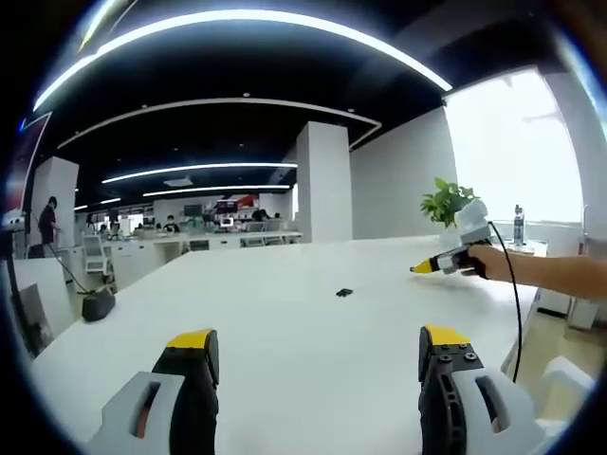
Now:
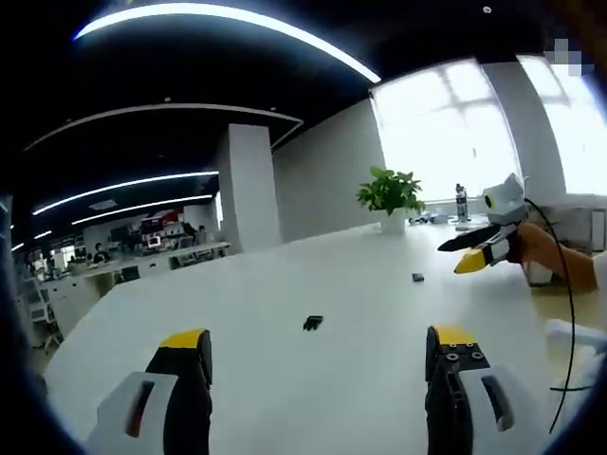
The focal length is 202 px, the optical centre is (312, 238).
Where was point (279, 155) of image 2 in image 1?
[356, 156]
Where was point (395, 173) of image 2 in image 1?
[457, 187]
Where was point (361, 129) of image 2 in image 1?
[435, 137]
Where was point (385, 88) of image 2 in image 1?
[457, 97]
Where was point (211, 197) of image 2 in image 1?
[289, 188]
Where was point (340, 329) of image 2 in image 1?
[361, 301]
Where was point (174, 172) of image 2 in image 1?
[252, 161]
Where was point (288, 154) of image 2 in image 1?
[365, 155]
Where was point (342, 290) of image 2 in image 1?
[378, 279]
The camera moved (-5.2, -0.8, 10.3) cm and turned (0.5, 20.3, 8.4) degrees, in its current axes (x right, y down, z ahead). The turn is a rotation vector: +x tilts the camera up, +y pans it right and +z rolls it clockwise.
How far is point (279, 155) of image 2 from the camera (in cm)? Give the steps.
Match in image 1: (356, 156)
Lens distortion: too large to triangulate
Depth by eye ≈ 397.6 cm
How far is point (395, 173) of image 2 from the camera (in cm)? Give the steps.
Match in image 1: (457, 187)
Lens distortion: too large to triangulate
Depth by eye ≈ 101.1 cm
